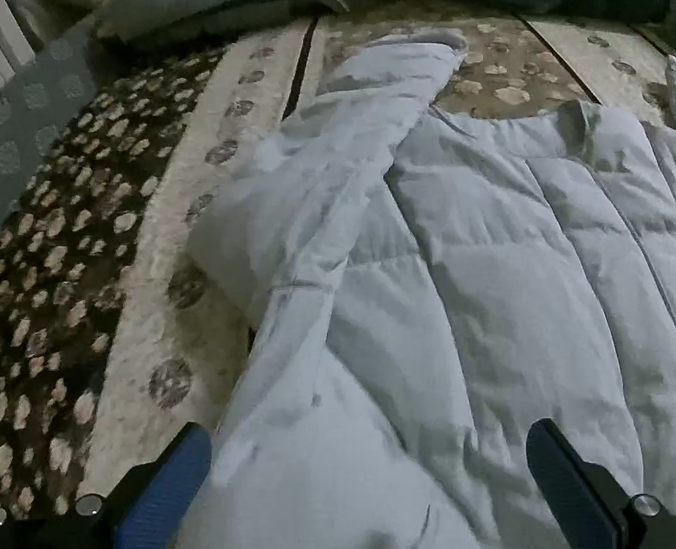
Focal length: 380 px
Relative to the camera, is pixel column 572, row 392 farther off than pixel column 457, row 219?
No.
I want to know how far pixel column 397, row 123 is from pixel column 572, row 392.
About 27.6 cm.
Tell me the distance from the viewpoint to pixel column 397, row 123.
About 34.5 cm.
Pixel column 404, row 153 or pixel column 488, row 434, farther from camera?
Pixel column 404, row 153.
